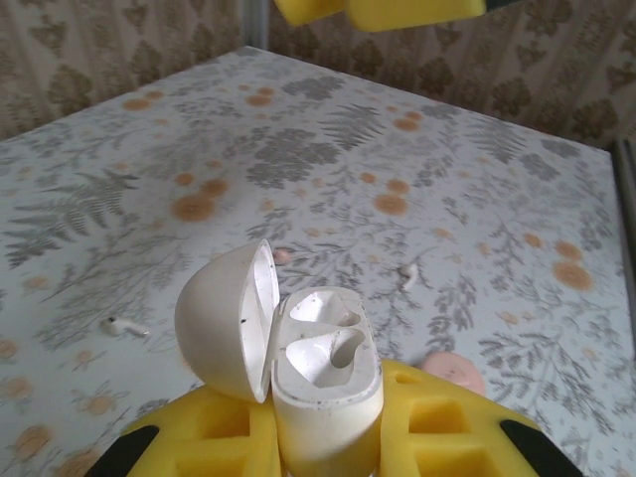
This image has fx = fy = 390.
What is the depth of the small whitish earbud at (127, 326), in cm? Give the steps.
Actual size ≈ 3.2 cm
Opposite edges: (101, 326), (142, 327)
Apparent size = √((142 - 101)² + (327 - 326)²) = 41 px
Depth = focal length · actual size / apparent size = 390 · 3.2 / 41 = 30.4 cm
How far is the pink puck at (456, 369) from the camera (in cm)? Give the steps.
Actual size ≈ 4.2 cm
Opposite edges: (427, 357), (483, 380)
Apparent size = √((483 - 427)² + (380 - 357)²) = 61 px
Depth = focal length · actual size / apparent size = 390 · 4.2 / 61 = 26.9 cm
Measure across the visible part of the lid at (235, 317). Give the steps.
Actual size ≈ 1.9 cm
Opposite edges: (176, 310), (272, 322)
Apparent size = √((272 - 176)² + (322 - 310)²) = 97 px
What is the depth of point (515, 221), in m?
0.454
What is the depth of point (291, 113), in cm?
60.0
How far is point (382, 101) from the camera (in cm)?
66.8
